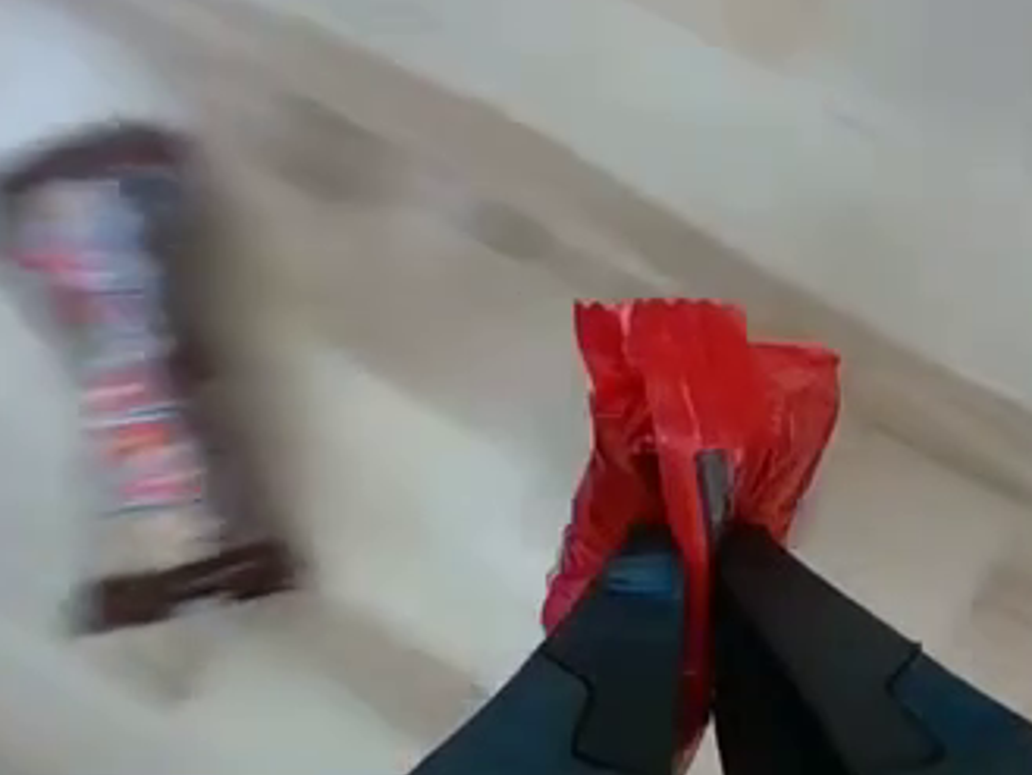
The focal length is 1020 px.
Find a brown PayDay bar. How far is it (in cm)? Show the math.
Pixel: (95, 205)
Opposite edges: (74, 138), (184, 602)
Apparent size = √((184 − 74)² + (602 − 138)²) = 477 px
Actual size ≈ 9.5 cm
Depth = focal length × actual size ÷ apparent size = 1020 × 9.5 ÷ 477 = 20.3 cm
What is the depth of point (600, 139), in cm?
19.5
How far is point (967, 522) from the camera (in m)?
0.188
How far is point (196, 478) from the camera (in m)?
0.192
